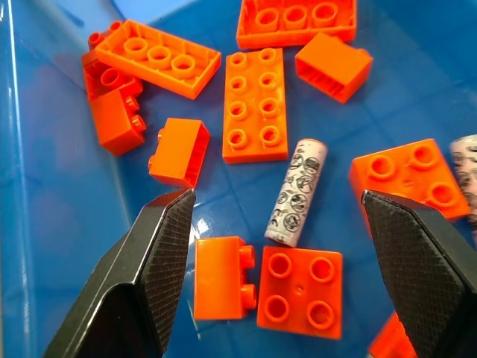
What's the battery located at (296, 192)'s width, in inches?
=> I'd say 0.6 inches.
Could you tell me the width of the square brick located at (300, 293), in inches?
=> Around 1.2 inches, I'd say.
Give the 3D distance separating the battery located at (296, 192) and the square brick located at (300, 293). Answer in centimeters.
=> Around 4.2 centimeters, point to point.
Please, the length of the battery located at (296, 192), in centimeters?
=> I'd say 5.0 centimeters.
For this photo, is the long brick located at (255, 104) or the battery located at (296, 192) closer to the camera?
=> The battery is in front.
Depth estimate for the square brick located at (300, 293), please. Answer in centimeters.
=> 11.4 centimeters or so.
